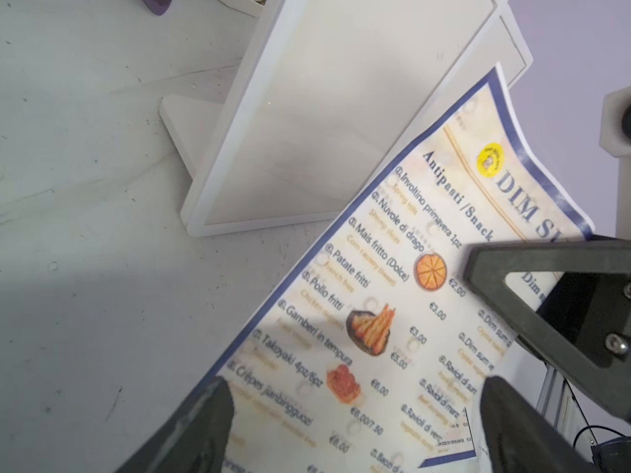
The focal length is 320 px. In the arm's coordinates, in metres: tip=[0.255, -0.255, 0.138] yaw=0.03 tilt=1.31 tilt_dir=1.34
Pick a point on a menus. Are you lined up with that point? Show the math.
Menus: at (357, 363)
Going straight down, the gripper lands at: (274, 420)
Error right in the image ~ 0.019 m
Error up in the image ~ 0.017 m
Image right, in the arm's axes = (cos(yaw), sin(yaw)) = (cos(0.03), sin(0.03)) = (1.000, 0.030)
Image up, in the arm's axes = (-sin(yaw), cos(yaw)) = (-0.030, 1.000)
Move = error right * image right + error up * image up = 0.019 * (1.000, 0.030) + 0.017 * (-0.030, 1.000) = (0.018, 0.018) m
Target = tip + move = (0.255, -0.255) + (0.018, 0.018) = (0.273, -0.237) m
Distance to move = sqrt(0.018**2 + 0.018**2) = 0.025 m
Lined up (within 0.02 m)? 0.025 >= 0.02, so no
